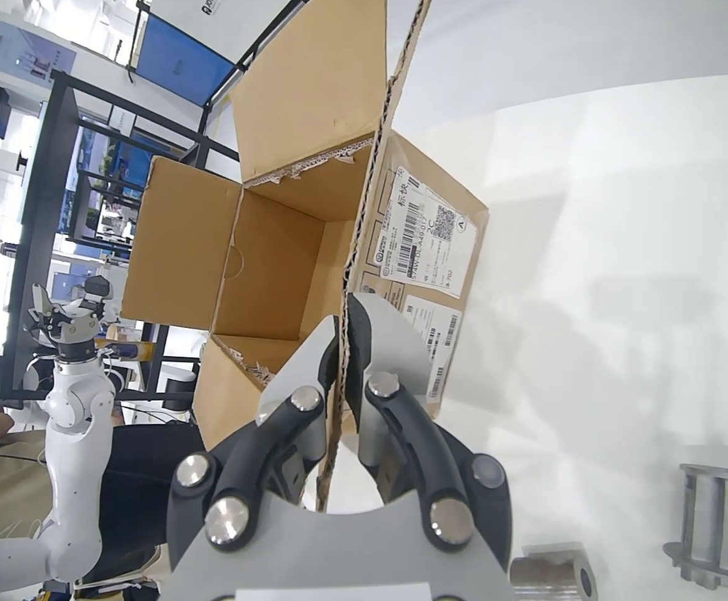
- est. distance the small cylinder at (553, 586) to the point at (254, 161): 19.2 inches
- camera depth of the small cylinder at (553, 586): 7.8 inches
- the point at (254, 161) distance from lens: 14.7 inches
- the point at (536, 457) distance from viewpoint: 10.0 inches
